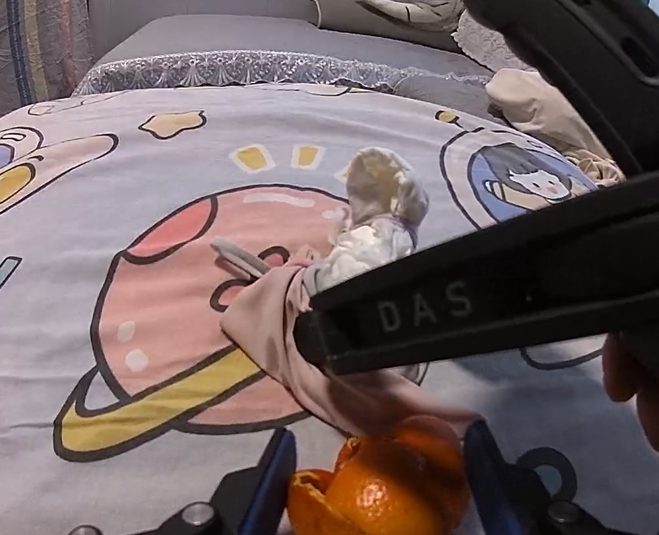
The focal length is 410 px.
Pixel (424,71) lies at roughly 1184 millimeters from the camera.
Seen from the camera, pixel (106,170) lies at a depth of 240 millimeters.
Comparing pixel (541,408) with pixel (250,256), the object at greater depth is pixel (250,256).
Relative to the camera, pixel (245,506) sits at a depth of 77 millimeters.
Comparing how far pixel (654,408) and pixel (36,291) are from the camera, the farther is pixel (36,291).
